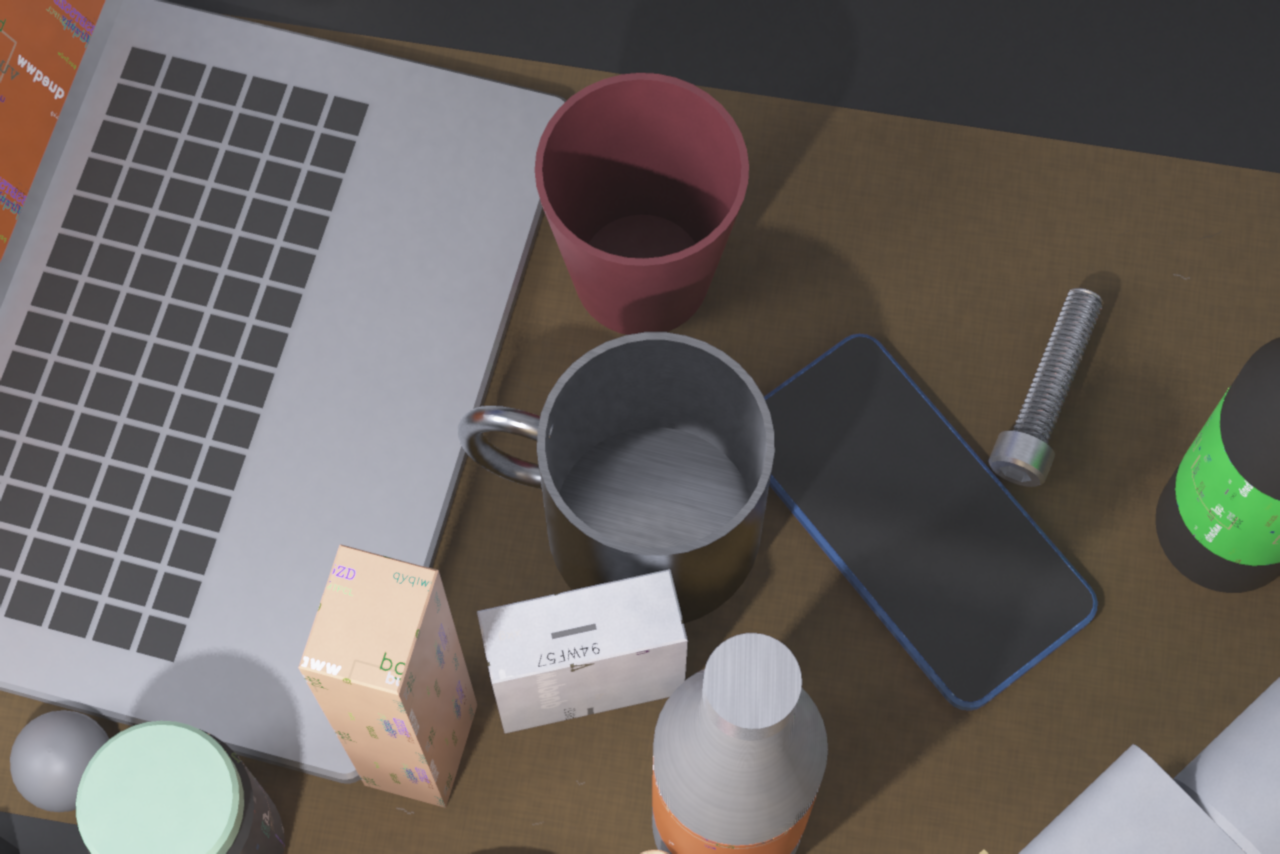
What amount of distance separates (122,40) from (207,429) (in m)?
0.193

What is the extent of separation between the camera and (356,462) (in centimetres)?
96.4

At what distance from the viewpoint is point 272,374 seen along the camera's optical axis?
0.977m

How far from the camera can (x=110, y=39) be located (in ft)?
3.392

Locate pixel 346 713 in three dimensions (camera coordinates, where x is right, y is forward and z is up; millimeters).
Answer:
(-102, 799, -99)

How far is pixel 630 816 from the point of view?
3.032ft

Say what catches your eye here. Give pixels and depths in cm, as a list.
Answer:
- mug (645, 466): 97.2 cm

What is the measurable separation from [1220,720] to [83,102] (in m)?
0.557

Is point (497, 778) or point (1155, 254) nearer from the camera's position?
point (497, 778)

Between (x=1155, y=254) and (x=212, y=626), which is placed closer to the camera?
(x=212, y=626)

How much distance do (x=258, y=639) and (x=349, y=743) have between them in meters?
0.104

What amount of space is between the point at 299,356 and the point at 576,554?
0.547 ft

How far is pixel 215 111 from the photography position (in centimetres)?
102.0

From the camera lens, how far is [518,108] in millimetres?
1022

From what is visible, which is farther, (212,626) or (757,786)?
(212,626)

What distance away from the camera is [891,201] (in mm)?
1019

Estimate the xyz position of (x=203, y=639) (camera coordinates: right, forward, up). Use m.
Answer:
(-0.178, 0.938, -0.086)

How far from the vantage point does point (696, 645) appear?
0.949 metres
